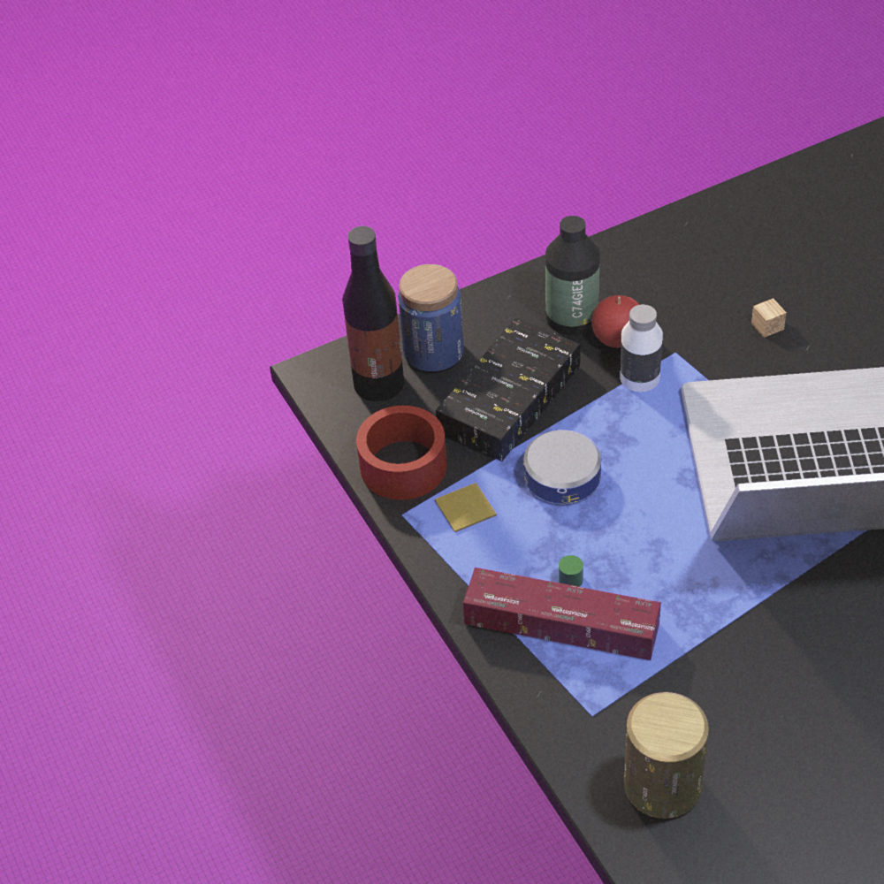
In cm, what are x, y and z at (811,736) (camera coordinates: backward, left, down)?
(-167.0, -36.1, 28.7)

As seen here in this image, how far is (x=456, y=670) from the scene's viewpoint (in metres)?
2.493

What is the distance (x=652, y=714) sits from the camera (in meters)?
1.568

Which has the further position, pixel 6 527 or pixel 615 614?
pixel 6 527

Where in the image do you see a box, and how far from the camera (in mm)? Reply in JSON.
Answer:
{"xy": [508, 388], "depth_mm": 1946}

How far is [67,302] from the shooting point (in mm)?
3058

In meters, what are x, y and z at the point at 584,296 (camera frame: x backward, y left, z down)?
(-2.009, -0.167, -0.171)

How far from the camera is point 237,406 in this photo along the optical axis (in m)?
2.868

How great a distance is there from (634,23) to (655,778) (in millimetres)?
2293

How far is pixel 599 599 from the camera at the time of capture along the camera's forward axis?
1.743 metres

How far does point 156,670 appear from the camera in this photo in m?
2.521

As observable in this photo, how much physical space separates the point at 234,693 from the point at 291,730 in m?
0.108

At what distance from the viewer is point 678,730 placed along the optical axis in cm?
155.6

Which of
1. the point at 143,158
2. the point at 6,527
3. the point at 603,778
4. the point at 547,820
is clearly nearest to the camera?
the point at 603,778

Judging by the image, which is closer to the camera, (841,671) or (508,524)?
(841,671)

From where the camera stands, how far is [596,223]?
312.4cm

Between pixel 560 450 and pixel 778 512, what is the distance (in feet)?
0.887

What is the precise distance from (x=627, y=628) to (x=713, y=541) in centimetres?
17.6
